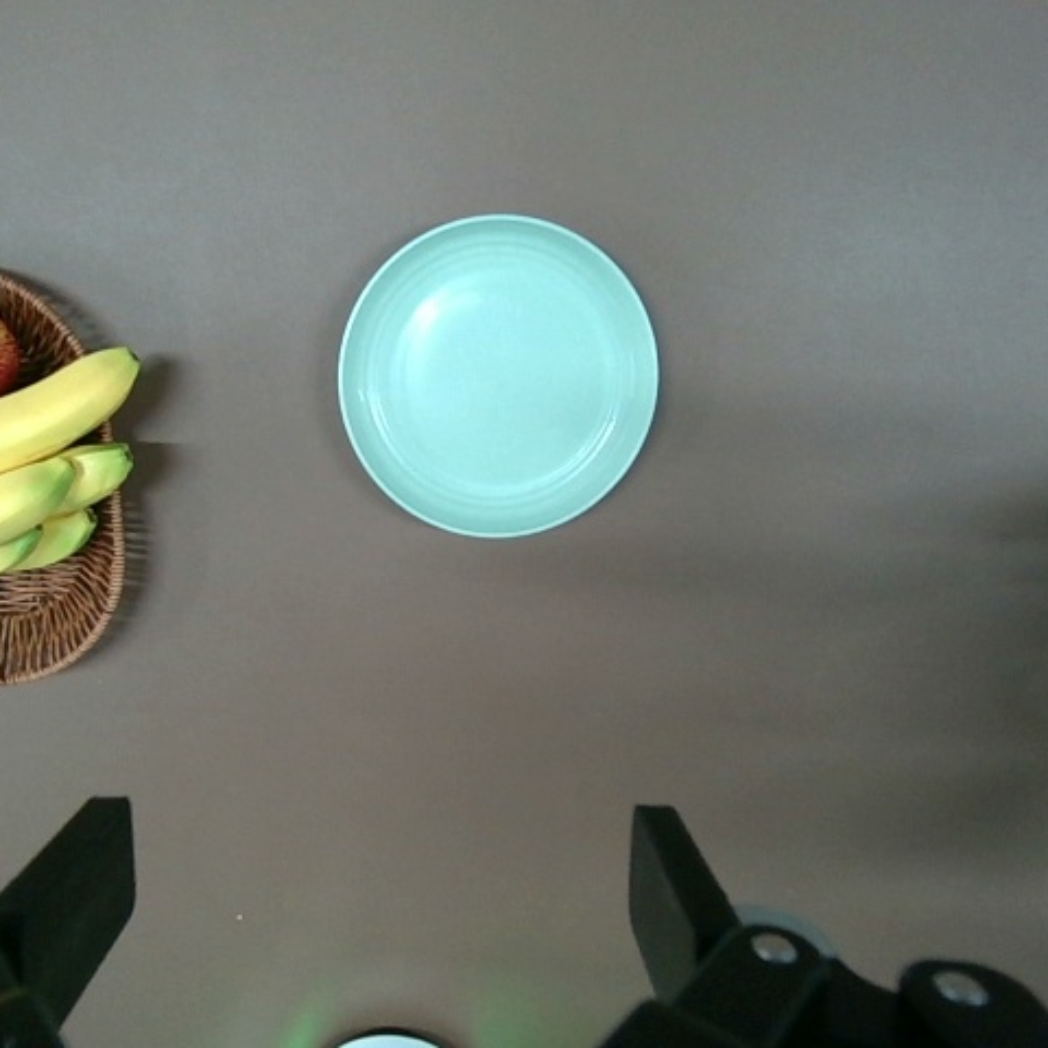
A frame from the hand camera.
The physical width of the pale mint-green plate seen at <501, 350> comes out to 199 millimeters.
The image puts the brown wicker basket at a depth of 590 millimeters.
The camera sees the pale mint-green plate seen at <501, 350> at a depth of 542 millimeters.
